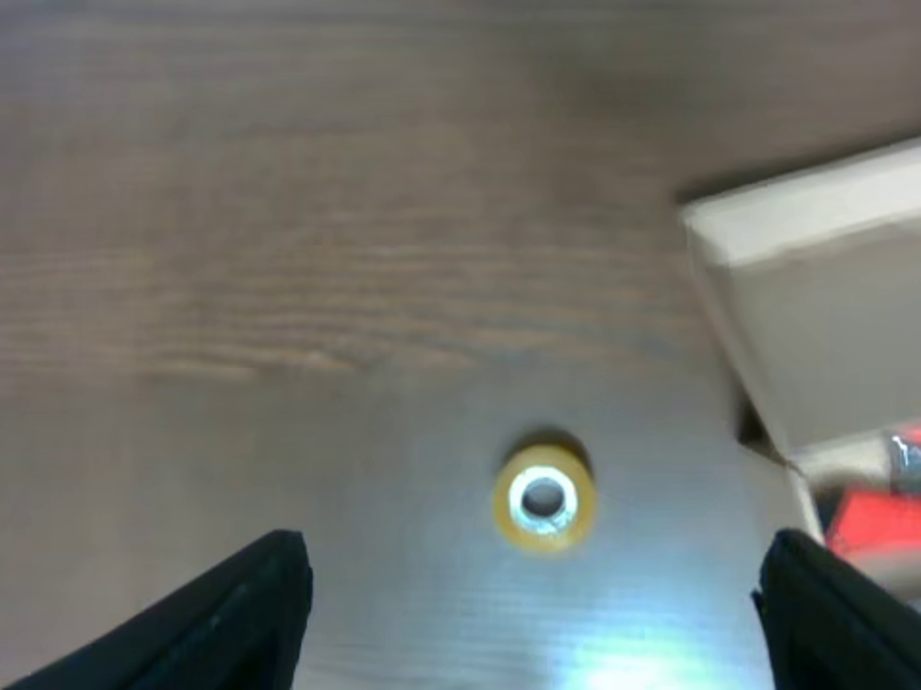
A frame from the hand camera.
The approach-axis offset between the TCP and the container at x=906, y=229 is 262 mm.
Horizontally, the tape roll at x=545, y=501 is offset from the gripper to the right.
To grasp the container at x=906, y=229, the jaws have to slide right.
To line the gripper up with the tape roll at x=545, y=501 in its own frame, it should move 11 mm to the right and 153 mm down.
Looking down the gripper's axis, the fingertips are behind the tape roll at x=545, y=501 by 198 mm.
